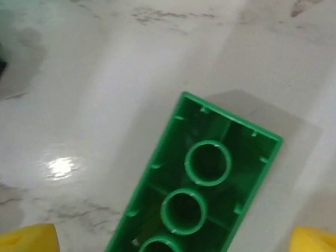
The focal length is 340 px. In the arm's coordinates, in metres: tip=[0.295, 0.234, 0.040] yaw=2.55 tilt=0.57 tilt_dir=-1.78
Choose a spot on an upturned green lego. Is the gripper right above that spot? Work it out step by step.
Upturned green lego: at (189, 205)
Spot straight below the gripper: (178, 239)
Error right in the picture ≈ 0.001 m
Error up in the picture ≈ 0.008 m
Picture right, in the arm's axes = (cos(yaw), sin(yaw)) = (cos(2.55), sin(2.55)) = (-0.830, 0.558)
Picture up, in the arm's axes = (-sin(yaw), cos(yaw)) = (-0.558, -0.830)
Move = error right × picture right + error up × picture up = 0.001 × (-0.830, 0.558) + 0.008 × (-0.558, -0.830) = (-0.005, -0.006) m
Goal = tip + move = (0.295, 0.234) + (-0.005, -0.006) = (0.290, 0.228) m
Distance to move = √((-0.005)² + (-0.006)²) = 0.008 m
Lined up (within 0.02 m)? 0.008 < 0.02, so yes
